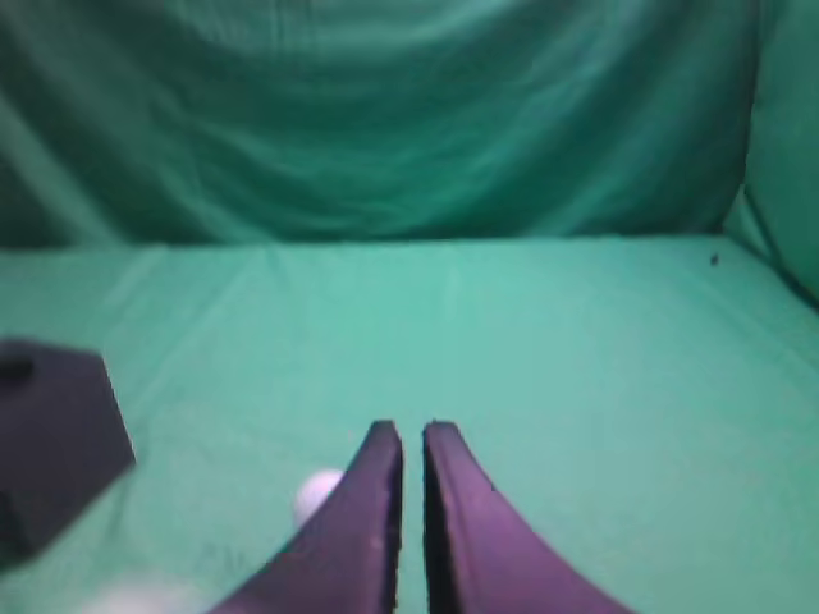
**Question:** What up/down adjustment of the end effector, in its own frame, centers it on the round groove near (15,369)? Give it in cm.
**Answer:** Down: 11 cm

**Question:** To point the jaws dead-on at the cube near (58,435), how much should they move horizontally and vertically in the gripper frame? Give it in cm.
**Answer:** Left: 20 cm; down: 16 cm

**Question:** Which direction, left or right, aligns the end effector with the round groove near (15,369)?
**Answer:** Left

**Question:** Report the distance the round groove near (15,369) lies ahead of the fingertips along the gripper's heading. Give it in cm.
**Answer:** 20 cm

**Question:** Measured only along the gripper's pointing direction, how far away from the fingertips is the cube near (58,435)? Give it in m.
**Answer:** 0.20 m

